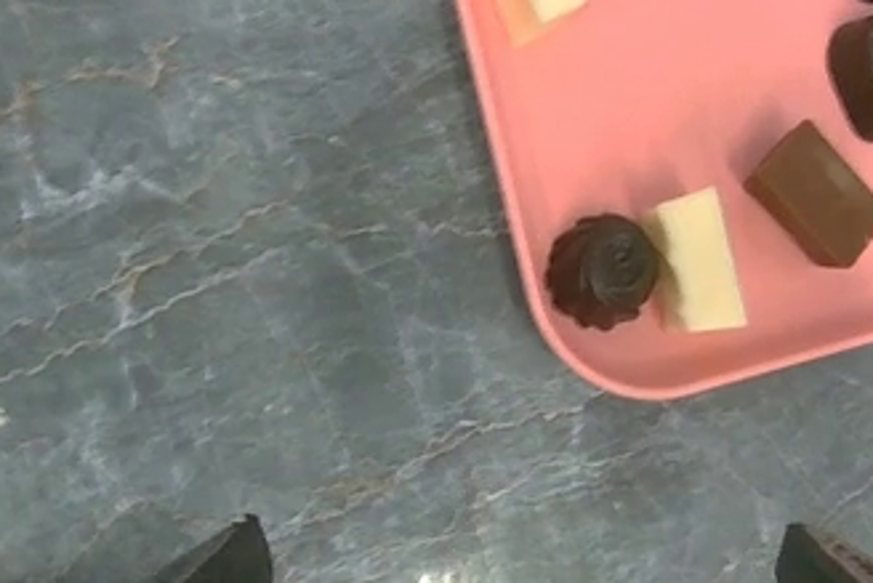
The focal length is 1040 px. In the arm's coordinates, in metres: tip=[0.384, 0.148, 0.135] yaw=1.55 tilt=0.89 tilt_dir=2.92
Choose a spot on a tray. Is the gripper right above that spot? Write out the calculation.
Tray: pixel (698, 6)
Where the gripper would land: (415, 490)
Gap right in the picture ≈ 0.076 m
Gap up in the picture ≈ 0.128 m
Picture right, in the arm's axes = (cos(yaw), sin(yaw)) = (cos(1.55), sin(1.55)) = (0.021, 1.000)
Picture up, in the arm's axes = (-sin(yaw), cos(yaw)) = (-1.000, 0.021)
Move = gap right × picture right + gap up × picture up = 0.076 × (0.021, 1.000) + 0.128 × (-1.000, 0.021) = (-0.126, 0.079) m
New position = tip + move = (0.384, 0.148) + (-0.126, 0.079) = (0.258, 0.227) m
Length of the move = √((-0.126)² + 0.079²) = 0.149 m
Lined up (within 0.02 m)? 0.149 ≥ 0.02, so no
